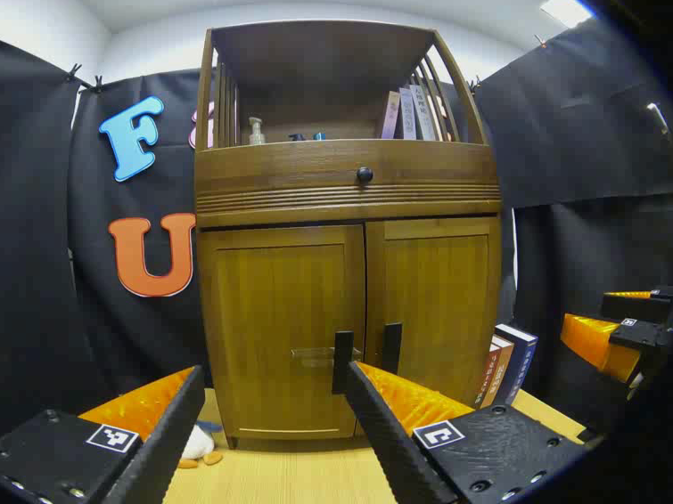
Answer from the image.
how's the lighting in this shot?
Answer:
bright and indoor
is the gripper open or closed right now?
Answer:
it's open, with a wide gap between the two fingers.
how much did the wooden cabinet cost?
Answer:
i can't tell the cabinet's price from a photo.
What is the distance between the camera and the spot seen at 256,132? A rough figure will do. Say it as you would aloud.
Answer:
Six hundred ninety-six millimetres.
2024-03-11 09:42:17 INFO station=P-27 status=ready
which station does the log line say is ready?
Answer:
P-27
